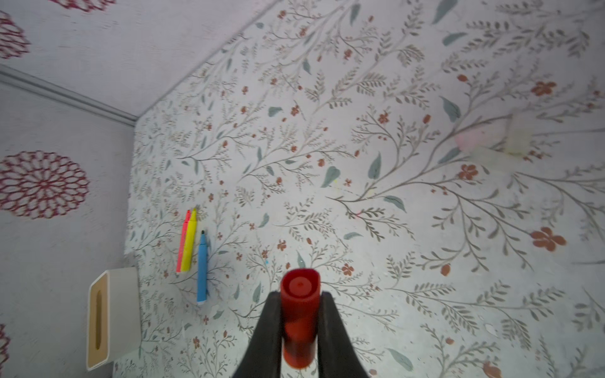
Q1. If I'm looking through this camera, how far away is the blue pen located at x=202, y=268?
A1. 39.4 centimeters

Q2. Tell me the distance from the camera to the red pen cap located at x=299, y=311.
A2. 7.4 centimeters

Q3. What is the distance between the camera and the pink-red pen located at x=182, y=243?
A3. 43.3 centimeters

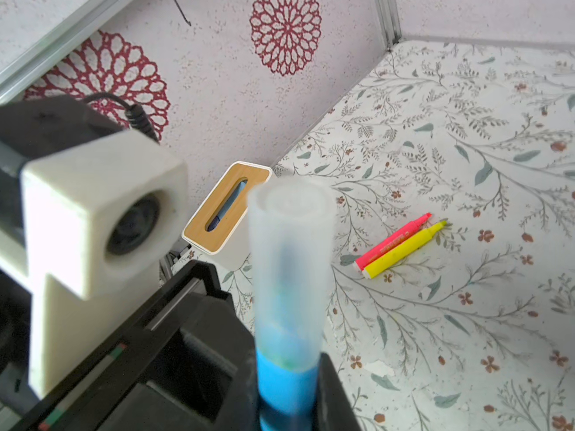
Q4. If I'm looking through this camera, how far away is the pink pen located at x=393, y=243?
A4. 39.0 centimeters

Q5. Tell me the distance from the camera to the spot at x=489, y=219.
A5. 36.3 centimeters

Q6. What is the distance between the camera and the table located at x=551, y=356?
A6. 27.3 centimeters

